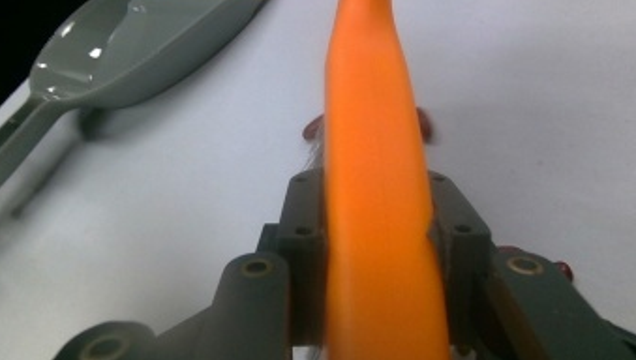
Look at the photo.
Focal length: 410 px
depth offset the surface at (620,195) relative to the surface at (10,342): -9.6 cm.
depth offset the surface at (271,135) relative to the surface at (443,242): 12.3 cm.
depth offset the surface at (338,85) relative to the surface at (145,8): -25.6 cm.
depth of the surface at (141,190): 22.5 cm.
